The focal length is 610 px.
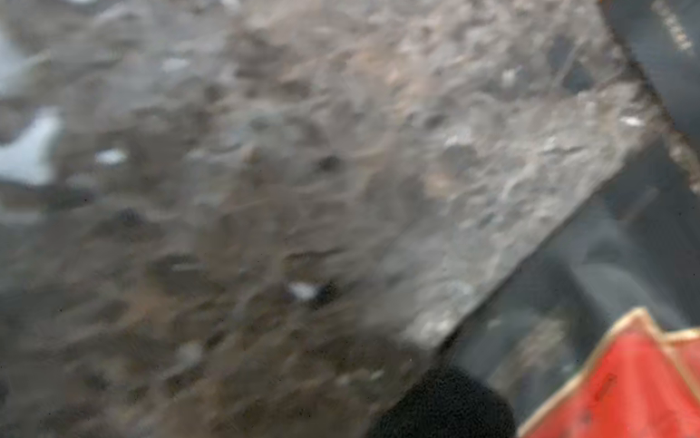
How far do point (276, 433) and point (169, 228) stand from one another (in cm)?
3.0

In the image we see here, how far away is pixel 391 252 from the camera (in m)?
0.092

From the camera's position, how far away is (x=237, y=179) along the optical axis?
87mm

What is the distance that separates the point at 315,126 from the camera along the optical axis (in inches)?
3.44

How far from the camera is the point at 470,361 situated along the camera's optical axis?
9.6cm

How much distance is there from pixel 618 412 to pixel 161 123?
7.9 centimetres

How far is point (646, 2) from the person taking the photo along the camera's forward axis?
8.9 centimetres

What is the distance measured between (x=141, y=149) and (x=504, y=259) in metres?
0.052

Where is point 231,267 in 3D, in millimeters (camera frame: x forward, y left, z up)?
(89, 14, -5)

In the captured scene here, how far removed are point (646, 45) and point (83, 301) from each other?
0.283ft

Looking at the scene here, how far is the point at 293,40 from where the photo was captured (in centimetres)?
8.5

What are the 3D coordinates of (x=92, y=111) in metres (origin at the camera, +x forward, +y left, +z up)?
(0.083, 0.029, 0.013)

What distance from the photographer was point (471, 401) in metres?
0.097

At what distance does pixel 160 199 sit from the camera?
86mm

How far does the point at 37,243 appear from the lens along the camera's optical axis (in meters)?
0.086

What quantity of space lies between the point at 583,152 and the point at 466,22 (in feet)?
0.091

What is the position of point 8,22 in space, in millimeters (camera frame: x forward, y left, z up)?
(81, 37, 22)

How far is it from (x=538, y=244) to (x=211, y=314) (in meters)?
0.048
